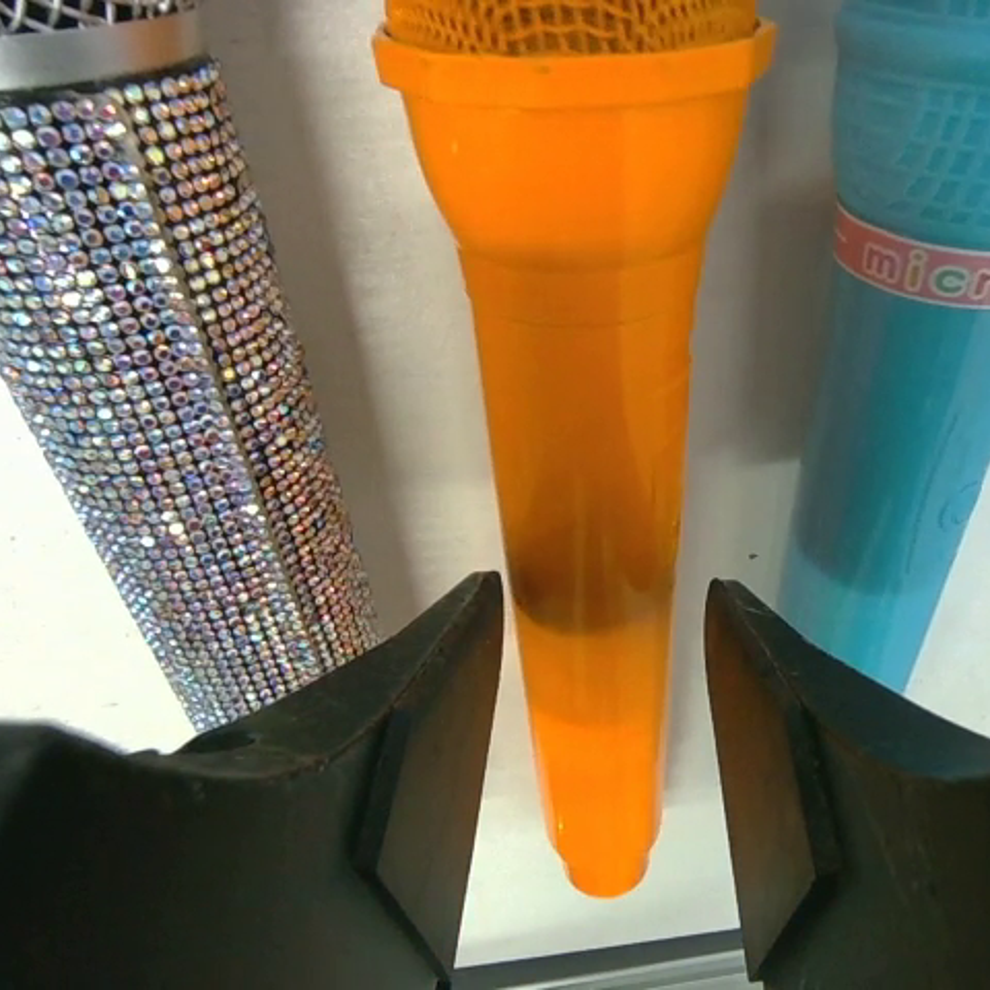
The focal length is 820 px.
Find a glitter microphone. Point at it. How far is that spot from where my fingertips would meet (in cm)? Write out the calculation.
Where the fingertips would meet: pixel (602, 594), depth ≈ 14.9 cm
Glitter microphone: pixel (124, 304), depth ≈ 9.7 cm
Forward = object depth - fingertip depth = 9.7 - 14.9 = -5.2 cm
Right of the fingertips ≈ -5.7 cm
Down from the fingertips ≈ -4.1 cm
Distance = sqrt(forward^2 + right^2 + down^2) = sqrt((-5.2)^2 + (-5.7)^2 + (-4.1)^2) = 8.7 cm
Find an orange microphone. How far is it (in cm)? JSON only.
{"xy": [574, 122], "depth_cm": 9.0}
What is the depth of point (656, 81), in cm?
8.9
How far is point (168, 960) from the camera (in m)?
0.045
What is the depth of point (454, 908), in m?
0.109
